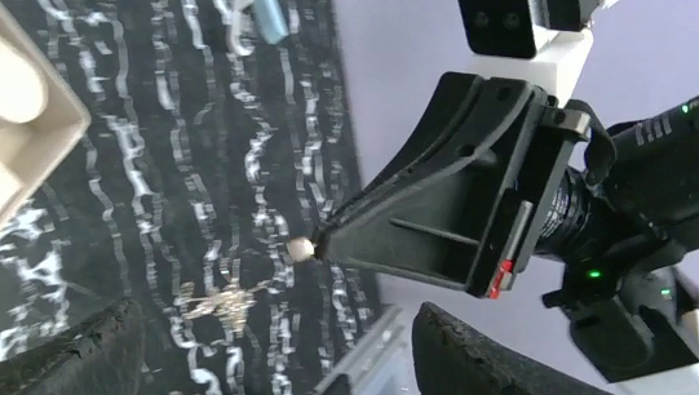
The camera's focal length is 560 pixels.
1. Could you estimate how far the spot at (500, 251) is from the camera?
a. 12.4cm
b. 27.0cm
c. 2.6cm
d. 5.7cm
b
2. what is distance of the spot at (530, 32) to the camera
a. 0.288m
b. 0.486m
a
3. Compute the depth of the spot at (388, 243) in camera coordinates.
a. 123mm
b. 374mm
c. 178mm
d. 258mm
d
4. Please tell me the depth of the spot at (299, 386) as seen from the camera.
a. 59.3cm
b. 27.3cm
a
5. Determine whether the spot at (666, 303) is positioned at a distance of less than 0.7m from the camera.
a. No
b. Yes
b
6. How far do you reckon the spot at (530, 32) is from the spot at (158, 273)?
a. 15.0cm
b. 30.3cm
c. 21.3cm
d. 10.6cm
b
